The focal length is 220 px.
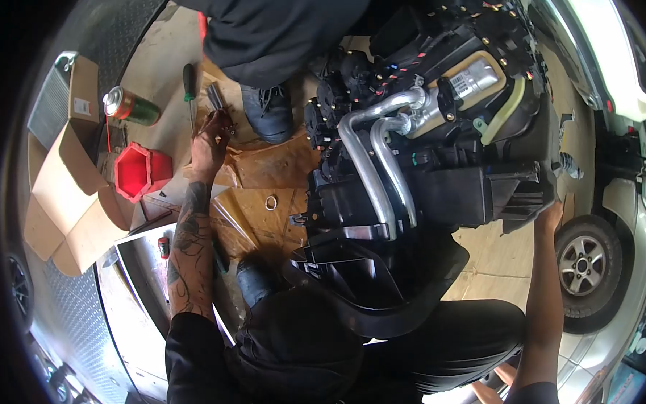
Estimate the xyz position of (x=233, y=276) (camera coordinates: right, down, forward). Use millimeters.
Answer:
(-256, 206, 568)

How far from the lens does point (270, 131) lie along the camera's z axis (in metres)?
0.49

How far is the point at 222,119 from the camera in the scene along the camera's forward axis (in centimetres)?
48.8

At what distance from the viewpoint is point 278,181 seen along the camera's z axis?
1.847 ft

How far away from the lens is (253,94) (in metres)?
0.45

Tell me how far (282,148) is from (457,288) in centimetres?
87.1

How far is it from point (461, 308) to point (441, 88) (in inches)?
14.02

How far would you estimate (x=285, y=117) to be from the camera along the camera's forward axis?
0.49 metres

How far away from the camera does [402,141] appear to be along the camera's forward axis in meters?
0.28

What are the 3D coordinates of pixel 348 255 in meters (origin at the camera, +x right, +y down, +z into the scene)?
(0.025, 0.053, 0.215)

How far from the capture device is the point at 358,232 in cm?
22.6

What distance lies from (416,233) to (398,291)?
0.09m

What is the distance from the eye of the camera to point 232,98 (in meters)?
0.50

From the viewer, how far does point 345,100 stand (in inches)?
11.51

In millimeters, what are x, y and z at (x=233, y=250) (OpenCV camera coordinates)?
(-245, 128, 562)
